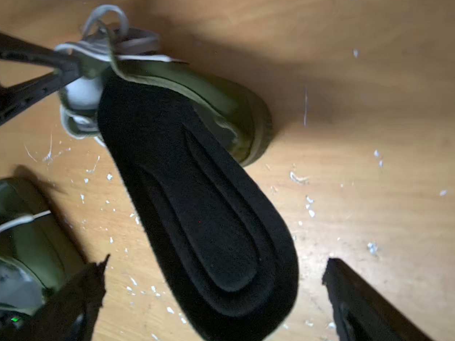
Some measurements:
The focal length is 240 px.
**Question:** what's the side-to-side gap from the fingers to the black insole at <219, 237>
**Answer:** Right 0.6 cm

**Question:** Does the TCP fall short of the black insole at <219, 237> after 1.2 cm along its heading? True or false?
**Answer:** True

